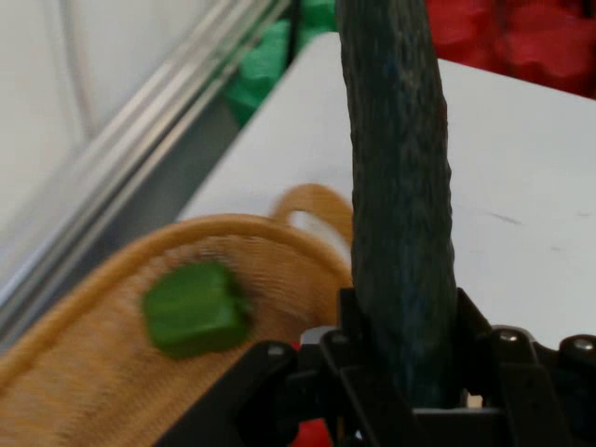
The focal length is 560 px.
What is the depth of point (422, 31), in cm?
14.8
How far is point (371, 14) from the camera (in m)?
0.145
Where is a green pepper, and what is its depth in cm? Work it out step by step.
Position in the image: (196, 309)
Edge pixels: (145, 319), (246, 299)
Apparent size = sqrt((246 - 145)^2 + (319 - 299)^2) = 103 px
Real size: about 8.4 cm
Distance from the camera = focal length * real size / apparent size = 560 * 8.4 / 103 = 45.7 cm
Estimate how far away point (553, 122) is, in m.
0.570
